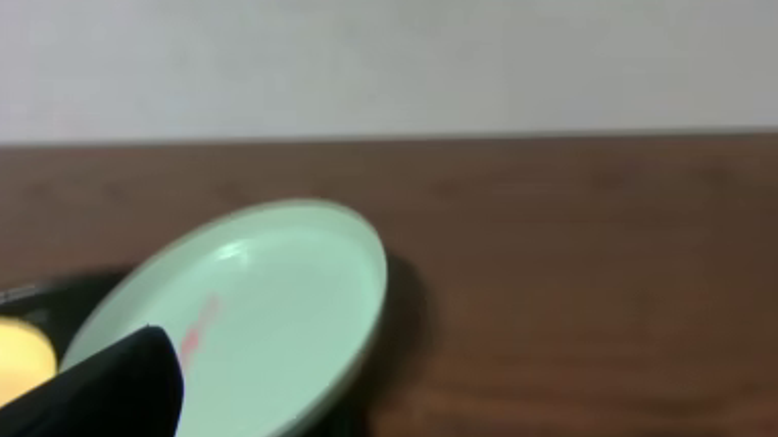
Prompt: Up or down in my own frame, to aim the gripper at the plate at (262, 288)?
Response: down

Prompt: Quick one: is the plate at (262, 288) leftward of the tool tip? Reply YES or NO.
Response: YES

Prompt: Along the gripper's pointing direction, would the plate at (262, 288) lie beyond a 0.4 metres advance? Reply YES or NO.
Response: NO

